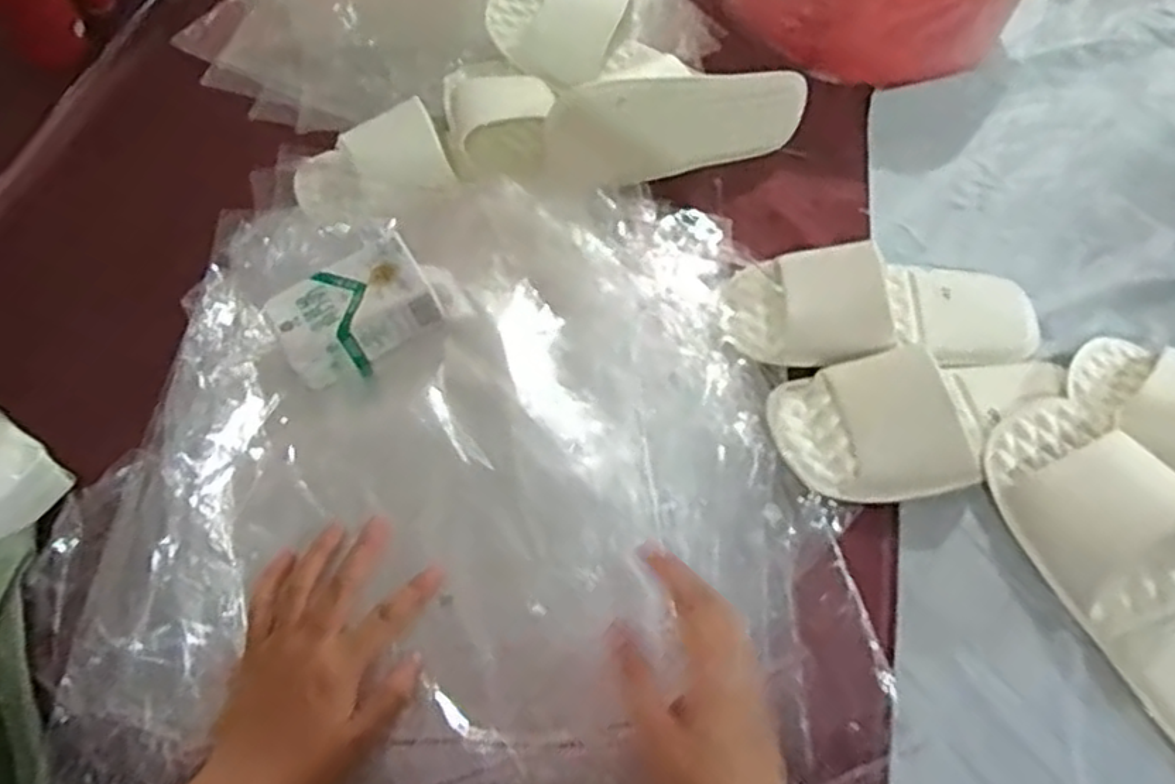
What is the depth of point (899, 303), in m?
0.612
